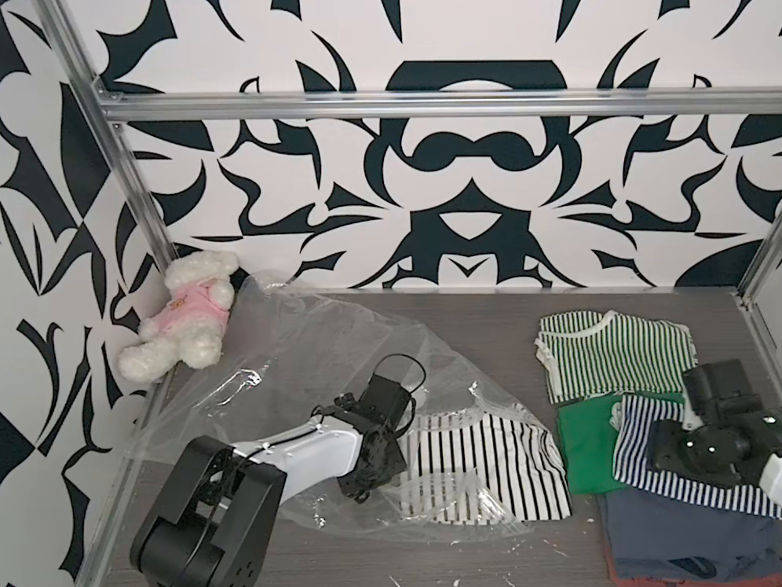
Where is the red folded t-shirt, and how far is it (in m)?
(769, 585), 0.830 m
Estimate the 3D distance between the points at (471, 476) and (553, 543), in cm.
17.7
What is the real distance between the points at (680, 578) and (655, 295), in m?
0.62
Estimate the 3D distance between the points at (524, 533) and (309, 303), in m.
0.61
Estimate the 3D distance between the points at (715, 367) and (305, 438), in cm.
44.5
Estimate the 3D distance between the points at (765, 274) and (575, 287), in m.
0.38
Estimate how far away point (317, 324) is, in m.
1.16
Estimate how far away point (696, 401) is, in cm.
66.8
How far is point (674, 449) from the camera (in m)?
0.75
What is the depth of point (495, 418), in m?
0.89
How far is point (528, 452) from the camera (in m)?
0.97
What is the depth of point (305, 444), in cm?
60.4
